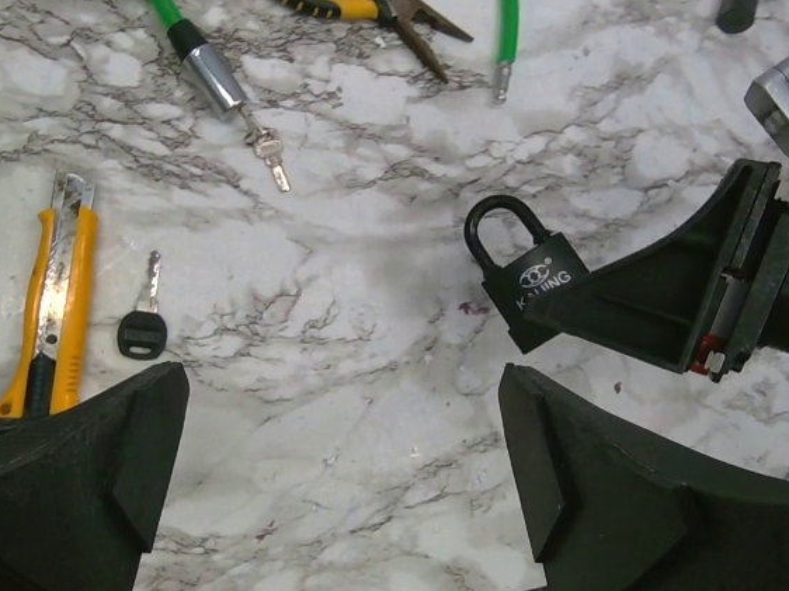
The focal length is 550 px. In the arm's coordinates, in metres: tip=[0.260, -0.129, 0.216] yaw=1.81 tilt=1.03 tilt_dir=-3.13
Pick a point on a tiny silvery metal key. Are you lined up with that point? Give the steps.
Tiny silvery metal key: pixel (143, 329)
Where the gripper would land if lowered vertically: (239, 374)
Offset right in the image ≈ -0.055 m
Offset up in the image ≈ 0.026 m
Image right, in the arm's axes = (cos(yaw), sin(yaw)) = (cos(1.81), sin(1.81)) = (-0.237, 0.972)
Image up, in the arm's axes = (-sin(yaw), cos(yaw)) = (-0.972, -0.237)
Move = offset right × image right + offset up × image up = -0.055 × (-0.237, 0.972) + 0.026 × (-0.972, -0.237) = (-0.012, -0.060) m
Target = tip + move = (0.260, -0.129) + (-0.012, -0.060) = (0.248, -0.189) m
Distance to move = √((-0.012)² + (-0.060)²) = 0.061 m
Lined up (within 0.02 m)? 0.061 ≥ 0.02, so no
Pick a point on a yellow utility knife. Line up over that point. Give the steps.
Yellow utility knife: pixel (44, 389)
Where the gripper would land if lowered vertically: (239, 374)
Offset right in the image ≈ -0.103 m
Offset up in the image ≈ -0.008 m
Image right, in the arm's axes = (cos(yaw), sin(yaw)) = (cos(1.81), sin(1.81)) = (-0.237, 0.972)
Image up, in the arm's axes = (-sin(yaw), cos(yaw)) = (-0.972, -0.237)
Move = offset right × image right + offset up × image up = -0.103 × (-0.237, 0.972) + (-0.008) × (-0.972, -0.237) = (0.032, -0.098) m
Target = tip + move = (0.260, -0.129) + (0.032, -0.098) = (0.292, -0.227) m
Distance to move = √(0.032² + (-0.098)²) = 0.103 m
Lined up before moving (within 0.02 m)? 0.103 ≥ 0.02, so no
